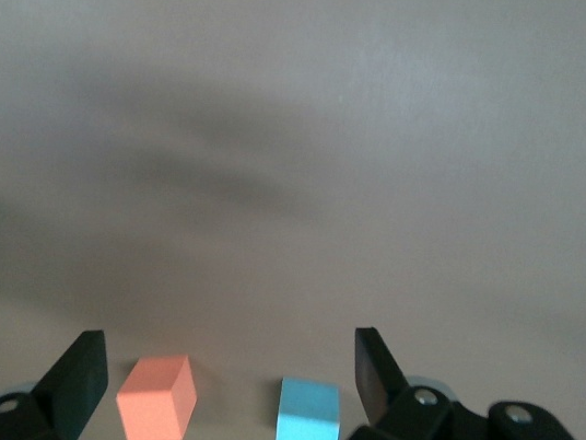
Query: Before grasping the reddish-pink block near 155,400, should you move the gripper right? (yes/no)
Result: no
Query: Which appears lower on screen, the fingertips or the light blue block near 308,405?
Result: the light blue block near 308,405
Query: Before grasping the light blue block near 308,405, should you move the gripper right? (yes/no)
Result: yes
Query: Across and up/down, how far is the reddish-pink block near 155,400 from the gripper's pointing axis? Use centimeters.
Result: 9.1 cm to the left / 19.0 cm down
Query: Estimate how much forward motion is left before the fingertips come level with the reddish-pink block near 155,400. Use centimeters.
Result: 24.0 cm
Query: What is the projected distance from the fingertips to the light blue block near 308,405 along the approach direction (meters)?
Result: 0.245 m
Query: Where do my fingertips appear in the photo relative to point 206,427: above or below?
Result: above
